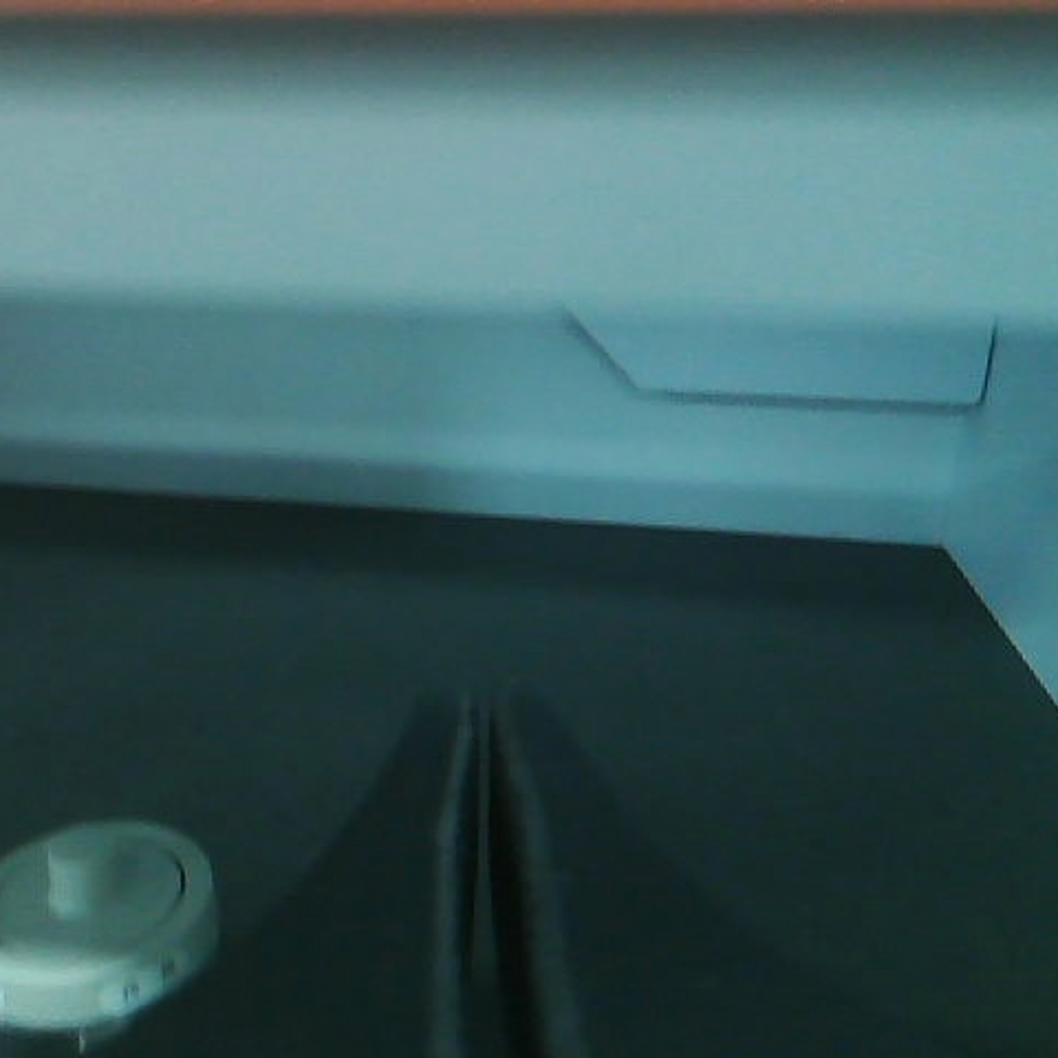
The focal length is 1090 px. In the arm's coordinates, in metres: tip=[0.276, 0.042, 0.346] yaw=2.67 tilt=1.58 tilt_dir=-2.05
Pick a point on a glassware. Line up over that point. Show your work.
Glassware: at (87, 924)
Going straight down, the gripper lands: below the image
Error right in the image ≈ -0.120 m
Error up in the image ≈ 0.176 m
Image right, in the arm's axes = (cos(yaw), sin(yaw)) = (cos(2.67), sin(2.67)) = (-0.891, 0.454)
Image up, in the arm's axes = (-sin(yaw), cos(yaw)) = (-0.454, -0.891)
Move = error right * image right + error up * image up = -0.120 * (-0.891, 0.454) + 0.176 * (-0.454, -0.891) = (0.027, -0.211) m
New position = tip + move = (0.276, 0.042) + (0.027, -0.211) = (0.303, -0.169) m
Length of the move = sqrt(0.027^2 + (-0.211)^2) = 0.213 m
Already lined up (within 0.02 m)? 0.213 >= 0.02, so no
